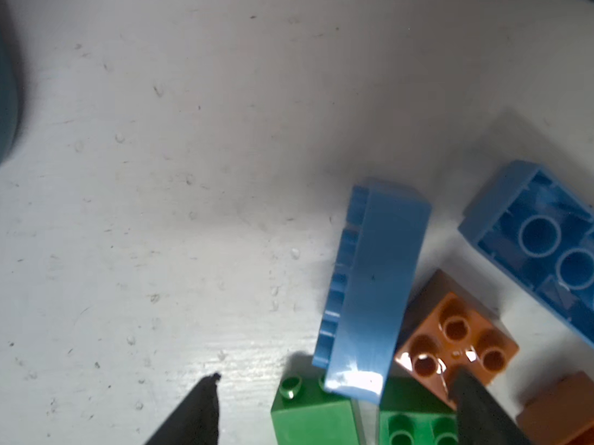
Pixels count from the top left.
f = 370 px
Which way in the image, up or down, should the robot move the light blue lego located at (x=534, y=230) to put it at the square green brick located at (x=314, y=415)?

Down

Is the gripper located right or left of the light blue lego located at (x=534, y=230) in the camera view?

Left

Getting the light blue lego located at (x=534, y=230) to the square green brick located at (x=314, y=415) means moving it which way on screen, right or left?

Left

Is 9.7 cm forward too far, in the sense that the gripper's fingertips would go past the light blue lego located at (x=534, y=230)? Yes or no?

Yes

